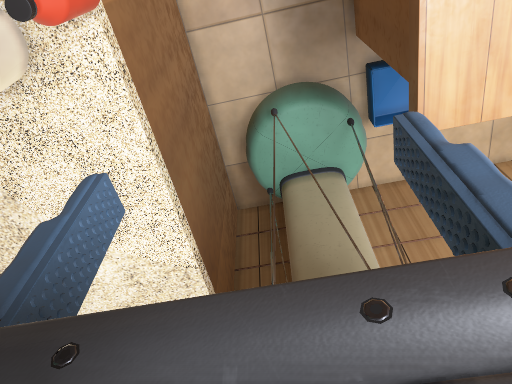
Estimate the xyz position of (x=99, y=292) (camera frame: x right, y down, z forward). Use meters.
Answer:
(-0.443, 0.285, 1.094)

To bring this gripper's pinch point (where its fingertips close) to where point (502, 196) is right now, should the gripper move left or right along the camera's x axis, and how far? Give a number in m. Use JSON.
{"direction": "right", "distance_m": 0.061}

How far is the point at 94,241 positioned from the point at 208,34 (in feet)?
5.236

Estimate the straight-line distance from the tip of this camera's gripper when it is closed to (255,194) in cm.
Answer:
185.6

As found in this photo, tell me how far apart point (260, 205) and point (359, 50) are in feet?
2.920

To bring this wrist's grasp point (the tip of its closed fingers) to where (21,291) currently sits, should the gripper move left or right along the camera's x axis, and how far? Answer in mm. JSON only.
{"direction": "left", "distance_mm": 59}

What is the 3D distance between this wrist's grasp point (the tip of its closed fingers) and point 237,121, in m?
1.667

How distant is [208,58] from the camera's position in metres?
1.632

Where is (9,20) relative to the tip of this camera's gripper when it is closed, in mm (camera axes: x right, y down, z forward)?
(-440, -298, 542)

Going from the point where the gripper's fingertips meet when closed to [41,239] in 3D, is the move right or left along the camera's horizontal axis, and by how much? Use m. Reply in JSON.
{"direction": "left", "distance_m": 0.063}

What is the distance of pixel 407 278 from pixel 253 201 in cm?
197.1

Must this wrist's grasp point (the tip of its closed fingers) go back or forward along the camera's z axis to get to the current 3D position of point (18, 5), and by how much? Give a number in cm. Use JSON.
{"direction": "forward", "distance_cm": 34.2}

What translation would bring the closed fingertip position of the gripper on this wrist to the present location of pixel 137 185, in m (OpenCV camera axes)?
(-0.274, -0.005, 0.749)

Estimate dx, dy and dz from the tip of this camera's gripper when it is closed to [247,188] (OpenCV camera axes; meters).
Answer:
(-0.041, -0.008, 1.835)

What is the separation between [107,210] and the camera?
14.7cm

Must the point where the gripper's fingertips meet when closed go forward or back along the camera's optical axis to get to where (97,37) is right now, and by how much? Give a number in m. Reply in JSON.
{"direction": "forward", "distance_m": 0.571}

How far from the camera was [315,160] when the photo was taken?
1654mm

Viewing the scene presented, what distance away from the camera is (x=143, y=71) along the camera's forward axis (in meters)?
0.985

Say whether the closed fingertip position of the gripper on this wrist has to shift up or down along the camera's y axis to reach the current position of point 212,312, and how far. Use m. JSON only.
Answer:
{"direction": "down", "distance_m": 0.030}

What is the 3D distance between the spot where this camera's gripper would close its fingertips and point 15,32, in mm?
749
